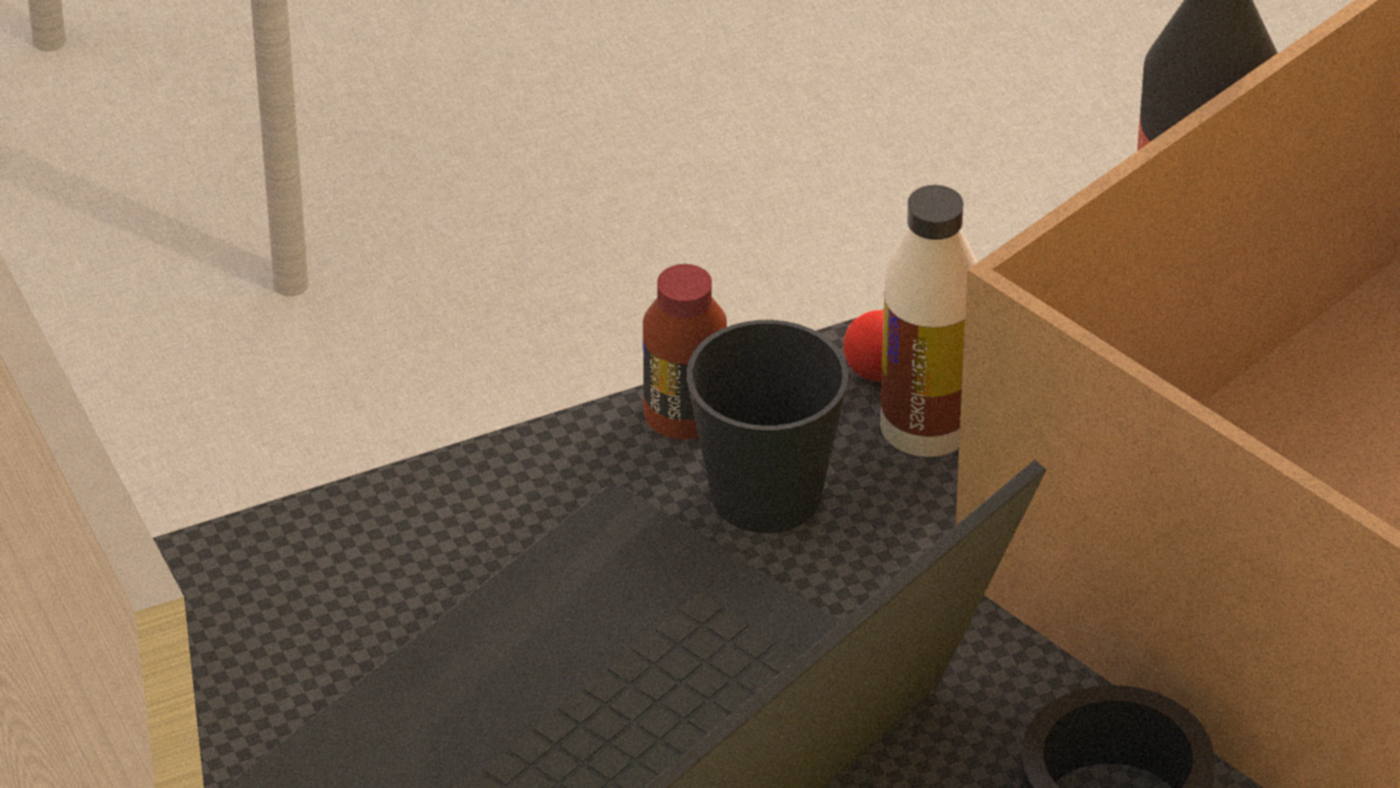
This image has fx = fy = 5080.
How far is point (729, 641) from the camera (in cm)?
267.7
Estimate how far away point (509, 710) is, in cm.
264.2
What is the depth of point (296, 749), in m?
2.622
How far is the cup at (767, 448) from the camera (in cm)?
273.2
